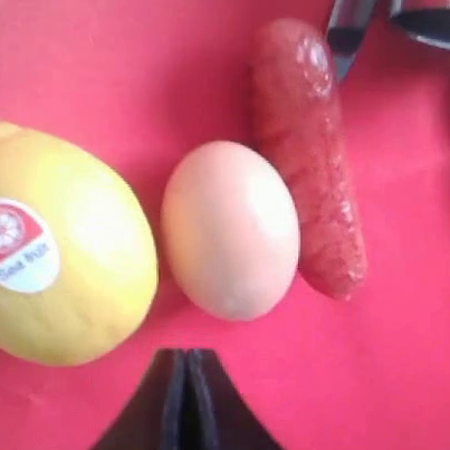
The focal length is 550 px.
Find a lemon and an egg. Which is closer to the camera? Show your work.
Lemon: pixel (41, 246), depth ≈ 12.4 cm
Egg: pixel (229, 228), depth ≈ 15.4 cm
Depths: 12.4 < 15.4
Closer to the camera: lemon
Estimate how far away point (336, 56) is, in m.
0.188
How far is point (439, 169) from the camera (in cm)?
21.8
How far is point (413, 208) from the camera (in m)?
0.219
